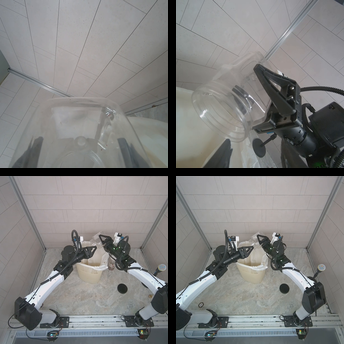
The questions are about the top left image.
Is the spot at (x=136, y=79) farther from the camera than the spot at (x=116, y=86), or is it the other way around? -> spot at (x=116, y=86)
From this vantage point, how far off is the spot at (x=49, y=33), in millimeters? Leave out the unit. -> 399
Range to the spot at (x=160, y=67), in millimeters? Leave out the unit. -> 373
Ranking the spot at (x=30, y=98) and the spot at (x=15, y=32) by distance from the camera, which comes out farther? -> spot at (x=30, y=98)
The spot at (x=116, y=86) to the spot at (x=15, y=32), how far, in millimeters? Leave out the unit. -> 561
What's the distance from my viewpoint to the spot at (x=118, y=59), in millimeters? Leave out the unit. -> 397
